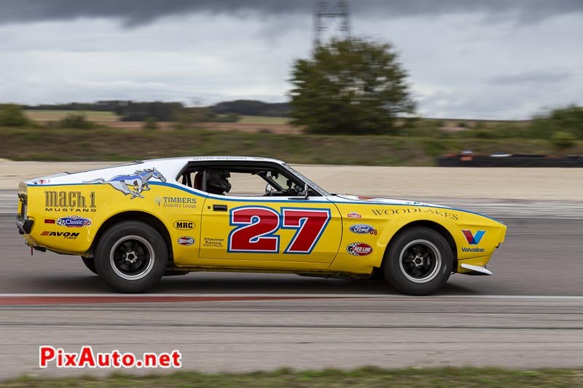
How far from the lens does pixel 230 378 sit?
14.6 feet

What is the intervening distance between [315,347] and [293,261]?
1.71 meters

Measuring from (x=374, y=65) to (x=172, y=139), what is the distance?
42.9 ft

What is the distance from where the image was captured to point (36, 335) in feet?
18.0

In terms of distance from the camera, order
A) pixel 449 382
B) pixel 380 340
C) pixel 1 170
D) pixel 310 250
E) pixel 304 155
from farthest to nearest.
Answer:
pixel 304 155, pixel 1 170, pixel 310 250, pixel 380 340, pixel 449 382

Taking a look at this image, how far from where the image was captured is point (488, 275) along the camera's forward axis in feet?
25.7

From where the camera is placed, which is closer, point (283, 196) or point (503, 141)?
point (283, 196)

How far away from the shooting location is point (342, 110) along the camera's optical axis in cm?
4056

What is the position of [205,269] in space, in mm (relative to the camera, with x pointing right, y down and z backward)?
(-838, 735, -7012)

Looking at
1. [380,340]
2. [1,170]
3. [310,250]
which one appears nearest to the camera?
[380,340]

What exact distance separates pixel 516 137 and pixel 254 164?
38.2 metres

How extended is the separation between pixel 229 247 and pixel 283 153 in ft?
92.0

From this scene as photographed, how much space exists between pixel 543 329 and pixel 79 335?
12.3ft

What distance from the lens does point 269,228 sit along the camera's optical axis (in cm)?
685

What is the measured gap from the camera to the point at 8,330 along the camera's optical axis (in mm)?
5617

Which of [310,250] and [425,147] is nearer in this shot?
[310,250]

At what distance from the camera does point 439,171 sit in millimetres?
25734

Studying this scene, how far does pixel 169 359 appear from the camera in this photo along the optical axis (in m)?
4.93

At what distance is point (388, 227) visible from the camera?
23.0 ft

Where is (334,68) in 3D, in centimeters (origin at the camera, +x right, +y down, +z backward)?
(248, -717, -4138)

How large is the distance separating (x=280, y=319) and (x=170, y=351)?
50.4 inches

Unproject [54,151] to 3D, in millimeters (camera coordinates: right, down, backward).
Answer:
(-11414, -2069, -34781)

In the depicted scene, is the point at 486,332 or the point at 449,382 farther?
the point at 486,332
